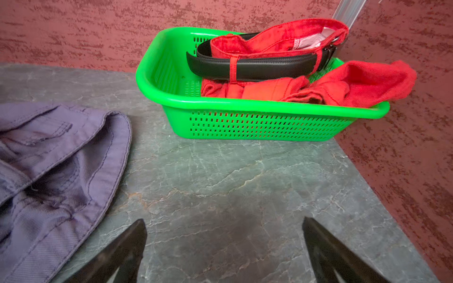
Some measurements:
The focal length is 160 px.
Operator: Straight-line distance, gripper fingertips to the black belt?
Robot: 9.6 inches
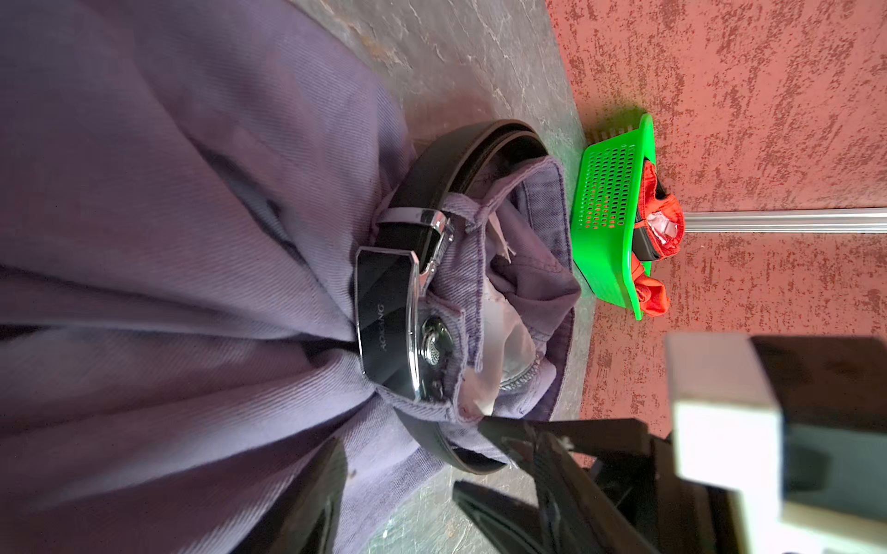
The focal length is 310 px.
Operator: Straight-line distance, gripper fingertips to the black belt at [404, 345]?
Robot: 2.3 inches
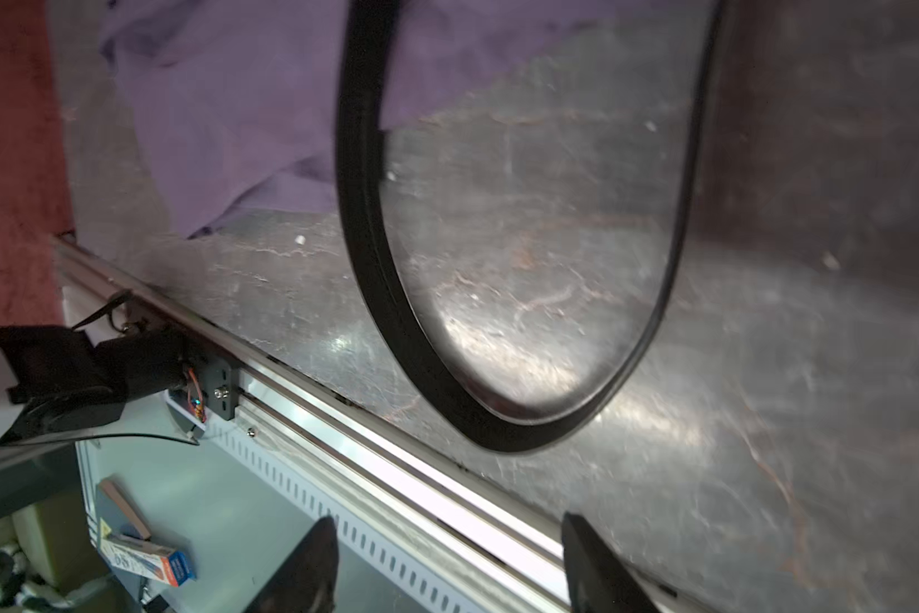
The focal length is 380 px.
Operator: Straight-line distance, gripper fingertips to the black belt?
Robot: 6.4 inches
